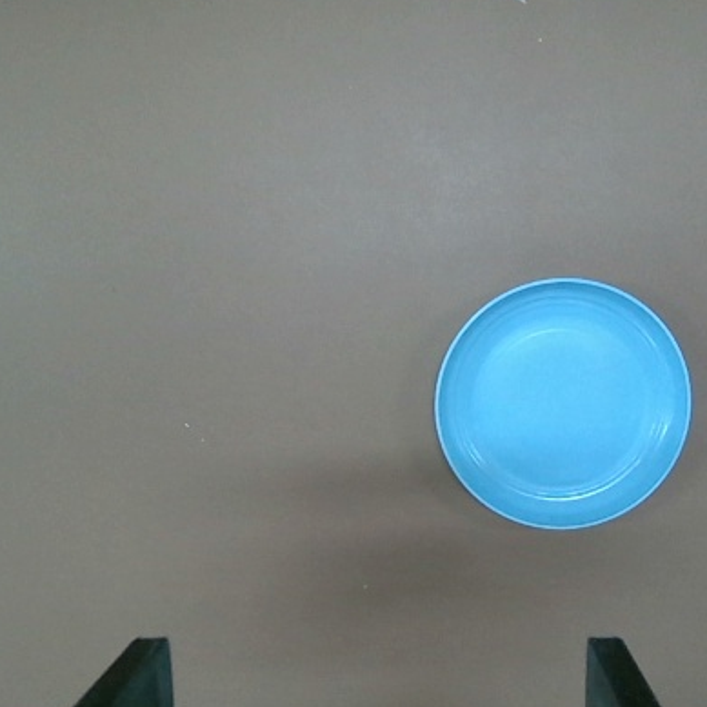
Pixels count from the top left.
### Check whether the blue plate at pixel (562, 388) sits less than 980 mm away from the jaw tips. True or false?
True

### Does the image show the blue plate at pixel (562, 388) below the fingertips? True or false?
False

